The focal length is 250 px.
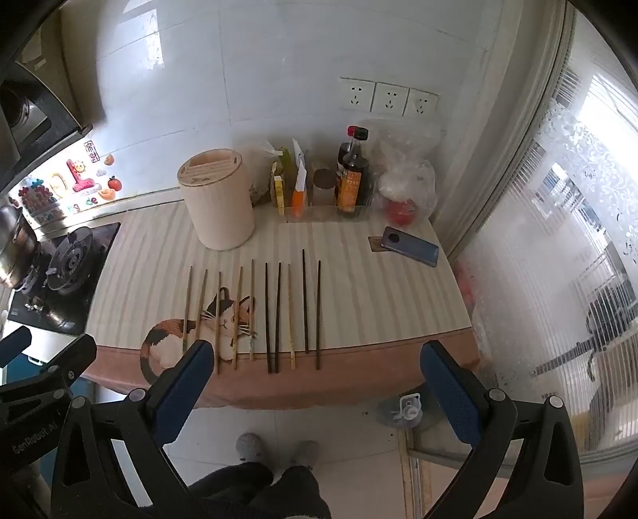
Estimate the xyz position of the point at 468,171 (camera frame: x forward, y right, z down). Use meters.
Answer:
(0.518, 0.391, -0.264)

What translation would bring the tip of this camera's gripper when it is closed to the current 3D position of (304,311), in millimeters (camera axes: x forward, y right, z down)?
(369, -32, 44)

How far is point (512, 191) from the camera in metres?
0.452

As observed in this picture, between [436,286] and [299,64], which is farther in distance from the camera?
[436,286]

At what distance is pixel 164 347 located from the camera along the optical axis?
0.426 meters

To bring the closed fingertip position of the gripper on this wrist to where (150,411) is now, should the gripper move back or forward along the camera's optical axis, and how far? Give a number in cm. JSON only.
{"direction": "back", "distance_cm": 7.0}

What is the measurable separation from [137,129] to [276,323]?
625 millimetres

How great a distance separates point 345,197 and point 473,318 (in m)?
0.533

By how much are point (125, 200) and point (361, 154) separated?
0.756m

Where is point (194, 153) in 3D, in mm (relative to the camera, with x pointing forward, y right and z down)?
(551, -340, -321)

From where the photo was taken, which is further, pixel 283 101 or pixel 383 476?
pixel 383 476

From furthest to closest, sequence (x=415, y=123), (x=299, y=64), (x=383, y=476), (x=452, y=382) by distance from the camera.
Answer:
(x=383, y=476), (x=415, y=123), (x=299, y=64), (x=452, y=382)

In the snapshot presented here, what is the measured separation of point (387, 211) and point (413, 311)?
259mm

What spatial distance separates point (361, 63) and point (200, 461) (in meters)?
1.609

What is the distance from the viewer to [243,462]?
816 mm

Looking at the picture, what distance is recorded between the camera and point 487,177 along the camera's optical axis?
19.46 inches

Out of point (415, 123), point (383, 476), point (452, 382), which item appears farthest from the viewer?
point (383, 476)

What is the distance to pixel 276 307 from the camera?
50.0 cm

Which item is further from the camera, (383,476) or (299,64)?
(383,476)

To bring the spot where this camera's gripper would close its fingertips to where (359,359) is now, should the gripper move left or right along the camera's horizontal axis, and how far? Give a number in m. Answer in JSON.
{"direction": "right", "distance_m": 0.078}

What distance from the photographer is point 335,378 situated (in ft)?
1.408

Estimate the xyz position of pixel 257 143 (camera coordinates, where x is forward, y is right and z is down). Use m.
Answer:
(0.515, -0.147, -0.306)

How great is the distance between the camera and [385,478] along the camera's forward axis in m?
0.846

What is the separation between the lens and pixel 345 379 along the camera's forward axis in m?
0.428

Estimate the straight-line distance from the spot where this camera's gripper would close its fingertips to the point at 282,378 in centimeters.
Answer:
34.2

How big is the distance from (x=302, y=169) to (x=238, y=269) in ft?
0.867

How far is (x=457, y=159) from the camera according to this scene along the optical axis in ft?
1.742
